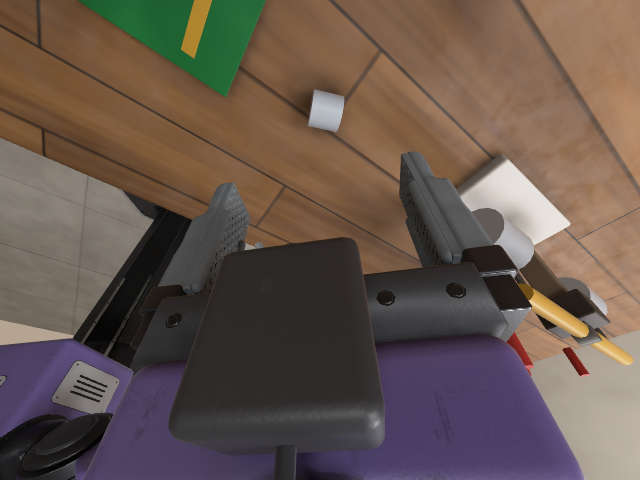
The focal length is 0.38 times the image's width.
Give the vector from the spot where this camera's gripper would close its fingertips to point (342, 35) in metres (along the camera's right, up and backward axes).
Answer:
(0.021, 0.154, -0.079)

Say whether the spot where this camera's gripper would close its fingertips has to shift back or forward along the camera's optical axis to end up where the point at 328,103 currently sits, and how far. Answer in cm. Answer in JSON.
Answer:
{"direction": "forward", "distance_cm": 9.2}

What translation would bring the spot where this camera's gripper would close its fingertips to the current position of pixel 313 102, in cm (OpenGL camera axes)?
(-0.5, 9.9, -9.0)

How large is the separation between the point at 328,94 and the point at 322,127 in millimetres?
30

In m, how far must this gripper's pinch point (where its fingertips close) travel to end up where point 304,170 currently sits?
0.184

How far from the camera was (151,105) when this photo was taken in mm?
274

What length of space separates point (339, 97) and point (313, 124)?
3.5 cm

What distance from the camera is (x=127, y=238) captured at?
1540 mm

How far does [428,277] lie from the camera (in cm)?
7.1

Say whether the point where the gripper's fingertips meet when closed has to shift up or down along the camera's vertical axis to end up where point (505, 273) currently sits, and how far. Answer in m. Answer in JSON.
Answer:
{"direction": "down", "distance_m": 0.041}

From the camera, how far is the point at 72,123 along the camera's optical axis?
28.6cm

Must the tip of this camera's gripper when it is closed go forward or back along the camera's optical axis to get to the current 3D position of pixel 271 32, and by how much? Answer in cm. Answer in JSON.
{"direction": "forward", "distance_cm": 7.7}

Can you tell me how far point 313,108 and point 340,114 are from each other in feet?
0.087

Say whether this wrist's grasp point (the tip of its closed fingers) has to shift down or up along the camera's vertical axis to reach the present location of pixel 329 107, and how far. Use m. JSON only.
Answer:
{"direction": "up", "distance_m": 0.096}

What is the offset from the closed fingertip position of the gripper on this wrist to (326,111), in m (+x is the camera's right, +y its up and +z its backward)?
(0.007, 0.092, -0.093)

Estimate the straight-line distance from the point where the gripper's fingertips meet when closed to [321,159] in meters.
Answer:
0.177

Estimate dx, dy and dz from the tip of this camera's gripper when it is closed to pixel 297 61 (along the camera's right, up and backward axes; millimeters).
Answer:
(-21, 140, -93)

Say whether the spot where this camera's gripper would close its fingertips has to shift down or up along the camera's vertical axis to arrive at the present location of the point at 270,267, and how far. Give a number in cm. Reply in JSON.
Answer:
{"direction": "down", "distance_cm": 3.7}

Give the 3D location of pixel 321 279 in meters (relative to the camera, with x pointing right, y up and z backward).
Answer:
(0.000, -0.008, -0.049)

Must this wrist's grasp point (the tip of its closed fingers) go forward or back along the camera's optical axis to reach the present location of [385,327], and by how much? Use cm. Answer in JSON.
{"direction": "back", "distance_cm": 9.2}
